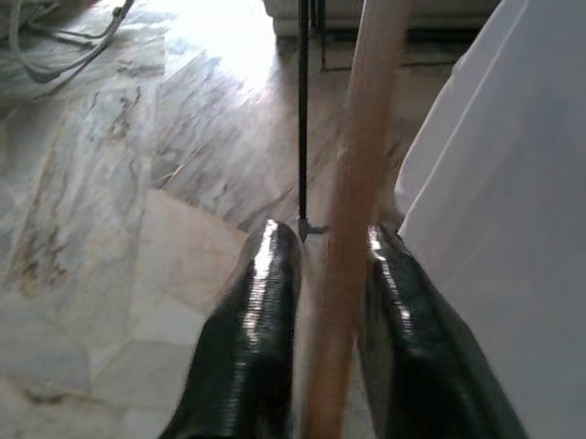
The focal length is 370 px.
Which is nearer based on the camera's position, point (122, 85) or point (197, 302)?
point (197, 302)

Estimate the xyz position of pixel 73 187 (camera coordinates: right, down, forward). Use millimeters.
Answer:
(-582, -76, 977)

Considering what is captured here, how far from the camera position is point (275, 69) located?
1211 millimetres

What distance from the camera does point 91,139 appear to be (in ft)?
3.530

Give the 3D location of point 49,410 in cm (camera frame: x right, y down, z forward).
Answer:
(-46.0, 36.4, 70.0)

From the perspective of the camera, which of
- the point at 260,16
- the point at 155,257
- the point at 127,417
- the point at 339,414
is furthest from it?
the point at 260,16

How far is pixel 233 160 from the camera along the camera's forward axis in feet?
3.279

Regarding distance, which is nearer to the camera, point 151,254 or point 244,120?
point 151,254

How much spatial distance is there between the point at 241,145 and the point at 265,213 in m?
0.240

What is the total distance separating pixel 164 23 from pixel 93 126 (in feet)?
1.851

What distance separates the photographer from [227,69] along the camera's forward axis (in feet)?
4.016

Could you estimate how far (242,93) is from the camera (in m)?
1.152

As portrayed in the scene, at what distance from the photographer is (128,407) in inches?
27.18

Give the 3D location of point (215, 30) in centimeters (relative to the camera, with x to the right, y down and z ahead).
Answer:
(-28.8, -68.5, 135.9)

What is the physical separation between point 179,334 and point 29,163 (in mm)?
698

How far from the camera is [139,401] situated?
2.277 feet

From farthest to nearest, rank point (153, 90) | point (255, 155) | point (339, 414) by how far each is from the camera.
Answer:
point (153, 90), point (255, 155), point (339, 414)

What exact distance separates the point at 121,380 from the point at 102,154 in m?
0.624

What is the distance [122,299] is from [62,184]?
40.4cm

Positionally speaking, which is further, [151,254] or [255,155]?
[255,155]

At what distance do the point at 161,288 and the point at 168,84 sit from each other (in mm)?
710

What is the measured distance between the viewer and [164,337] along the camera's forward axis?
756mm

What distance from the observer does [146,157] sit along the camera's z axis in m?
1.023
